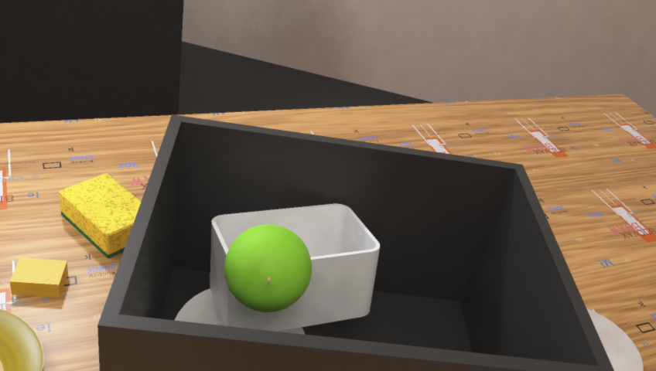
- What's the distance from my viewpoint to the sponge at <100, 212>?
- Approximately 83.6 cm.
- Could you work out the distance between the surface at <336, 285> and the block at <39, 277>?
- Approximately 34.8 cm.
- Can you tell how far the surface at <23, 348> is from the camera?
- Approximately 68.7 cm.
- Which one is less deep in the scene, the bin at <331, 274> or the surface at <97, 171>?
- The bin at <331, 274>.
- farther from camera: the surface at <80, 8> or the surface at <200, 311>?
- The surface at <80, 8>.
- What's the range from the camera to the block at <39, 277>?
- Approximately 75.9 cm.
